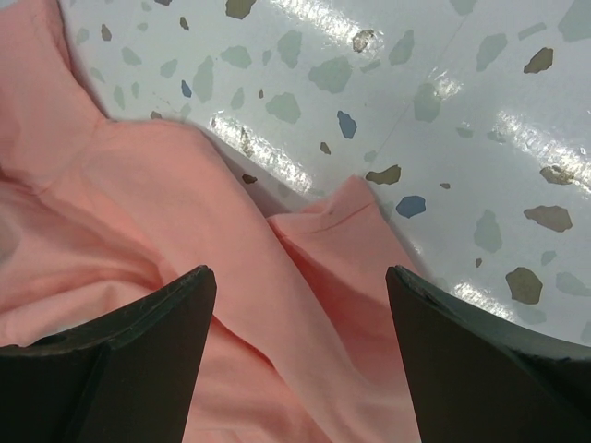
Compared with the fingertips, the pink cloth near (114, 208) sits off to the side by 13 cm left.
